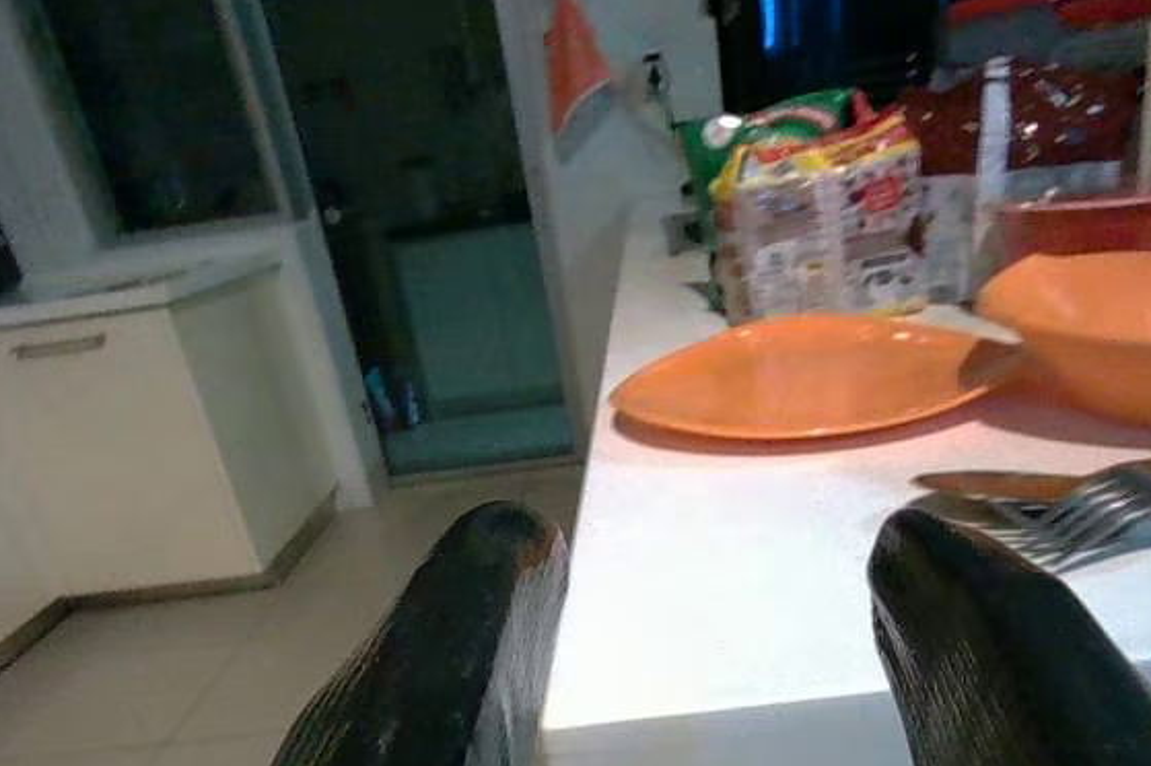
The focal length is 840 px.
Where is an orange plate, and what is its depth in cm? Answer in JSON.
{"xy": [791, 375], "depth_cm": 52.2}
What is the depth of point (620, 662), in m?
0.27
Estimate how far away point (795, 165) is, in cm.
59.0
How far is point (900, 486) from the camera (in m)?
0.36
